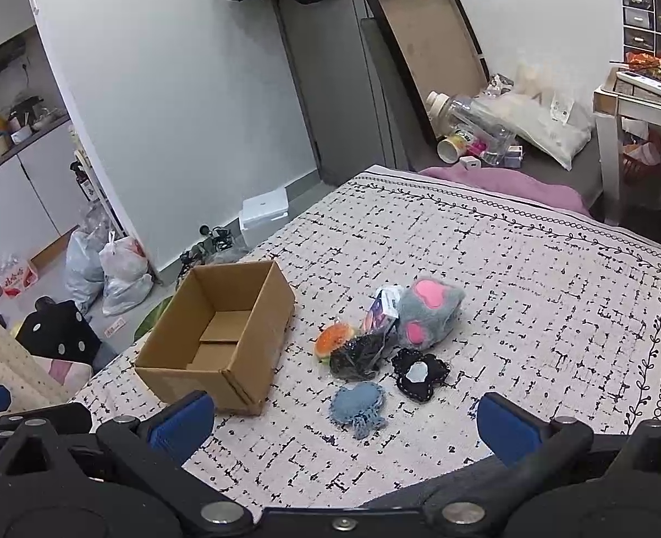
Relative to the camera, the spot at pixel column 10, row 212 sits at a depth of 1.98 m.
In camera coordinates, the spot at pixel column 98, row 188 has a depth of 1.56 m.
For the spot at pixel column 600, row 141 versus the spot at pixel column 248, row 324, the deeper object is the spot at pixel column 600, row 141.
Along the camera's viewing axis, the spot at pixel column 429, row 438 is 0.40 m out.
